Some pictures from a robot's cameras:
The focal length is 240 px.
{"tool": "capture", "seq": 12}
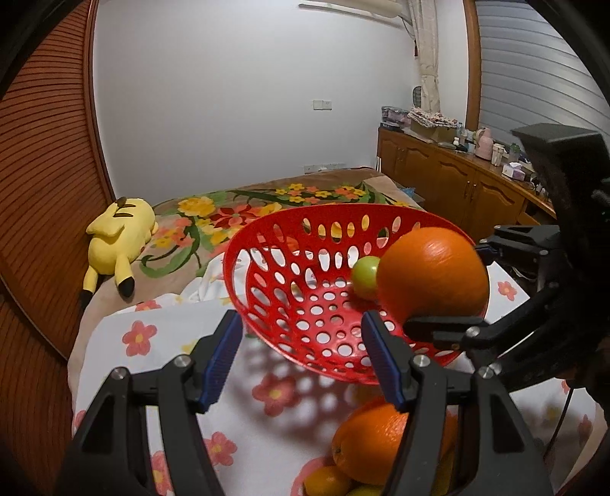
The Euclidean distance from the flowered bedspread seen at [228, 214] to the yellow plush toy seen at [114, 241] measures 56.2 centimeters.
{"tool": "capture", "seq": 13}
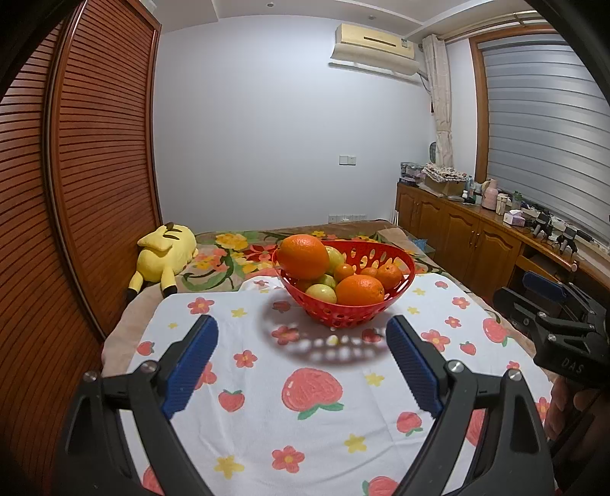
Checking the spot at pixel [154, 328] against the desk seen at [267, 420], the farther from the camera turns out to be the spot at pixel [154, 328].
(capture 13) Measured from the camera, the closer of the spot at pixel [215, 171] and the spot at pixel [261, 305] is the spot at pixel [261, 305].
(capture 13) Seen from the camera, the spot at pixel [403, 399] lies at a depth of 24.7 centimeters.
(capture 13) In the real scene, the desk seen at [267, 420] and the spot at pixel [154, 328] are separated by 27.1 centimeters, point to point.
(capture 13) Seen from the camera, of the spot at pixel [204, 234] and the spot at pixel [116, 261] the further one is the spot at pixel [204, 234].
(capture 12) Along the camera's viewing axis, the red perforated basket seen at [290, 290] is 27.2 centimeters out.
